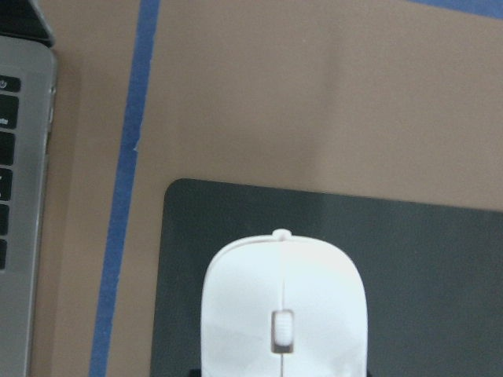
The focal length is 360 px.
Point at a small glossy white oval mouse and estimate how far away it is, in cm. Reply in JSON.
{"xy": [284, 308], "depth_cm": 12.5}
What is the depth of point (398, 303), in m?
0.21
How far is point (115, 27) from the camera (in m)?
0.19
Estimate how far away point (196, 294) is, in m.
0.21
